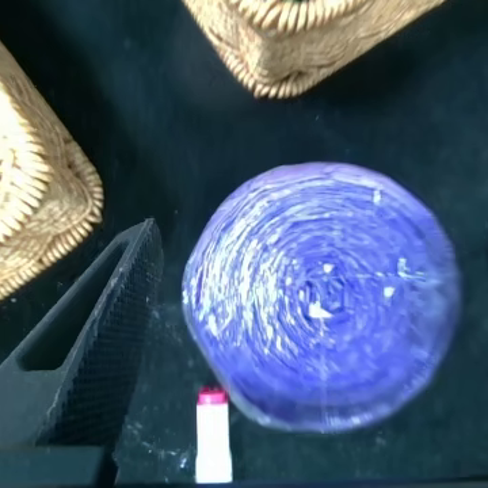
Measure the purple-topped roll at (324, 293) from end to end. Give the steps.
True span ≈ 6.2 cm
Edges: (251, 181), (398, 408)
Apparent span = √((398 - 251)² + (408 - 181)²) = 270 px
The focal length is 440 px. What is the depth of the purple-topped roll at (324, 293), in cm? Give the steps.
Distance from the camera = focal length · true span / apparent span = 440 · 6.2 / 270 = 10.1 cm
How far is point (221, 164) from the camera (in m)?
0.21
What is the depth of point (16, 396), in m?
0.07
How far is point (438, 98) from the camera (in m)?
0.23
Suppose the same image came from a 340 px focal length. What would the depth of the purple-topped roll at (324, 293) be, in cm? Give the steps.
Distance from the camera = focal length · true span / apparent span = 340 · 6.2 / 270 = 7.8 cm
